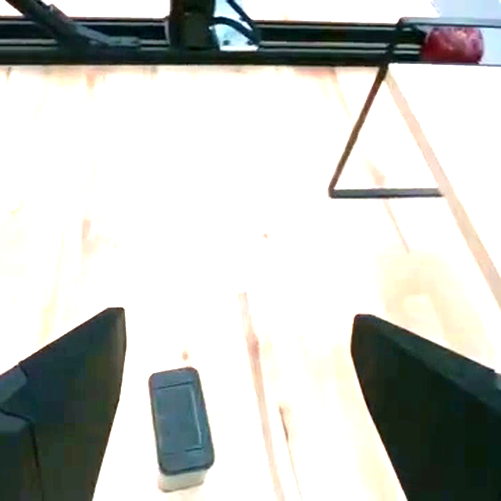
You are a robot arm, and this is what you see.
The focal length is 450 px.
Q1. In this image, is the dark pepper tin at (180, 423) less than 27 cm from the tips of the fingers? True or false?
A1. True.

